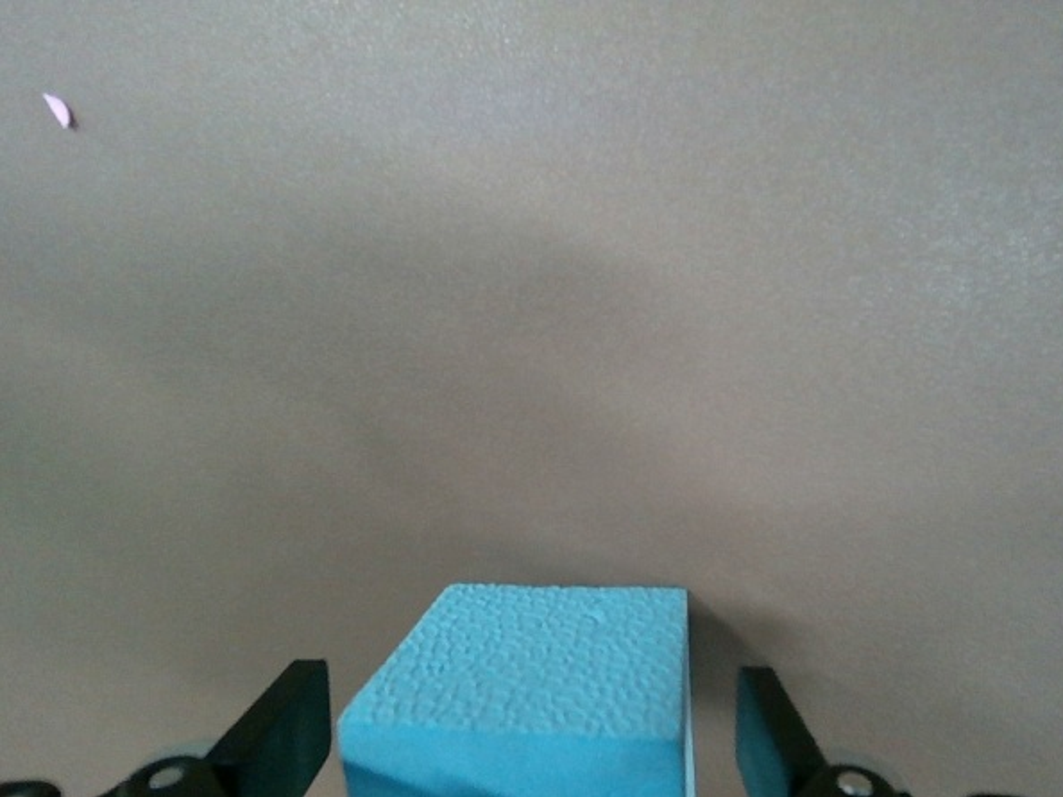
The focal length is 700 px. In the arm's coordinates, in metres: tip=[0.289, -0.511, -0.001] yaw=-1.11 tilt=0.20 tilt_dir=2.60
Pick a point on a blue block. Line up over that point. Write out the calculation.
Blue block: pixel (537, 665)
Spot straight below the gripper: (541, 683)
Error right in the picture ≈ 0.008 m
Error up in the picture ≈ 0.026 m
Picture right, in the arm's axes = (cos(yaw), sin(yaw)) = (cos(-1.11), sin(-1.11)) = (0.445, -0.896)
Picture up, in the arm's axes = (-sin(yaw), cos(yaw)) = (0.896, 0.445)
Move = error right · picture right + error up · picture up = 0.008 · (0.445, -0.896) + 0.026 · (0.896, 0.445) = (0.027, 0.004) m
Goal = tip + move = (0.289, -0.511) + (0.027, 0.004) = (0.316, -0.507) m
Length of the move = √(0.027² + 0.004²) = 0.027 m
Already lined up (within 0.02 m)? 0.027 ≥ 0.02, so no
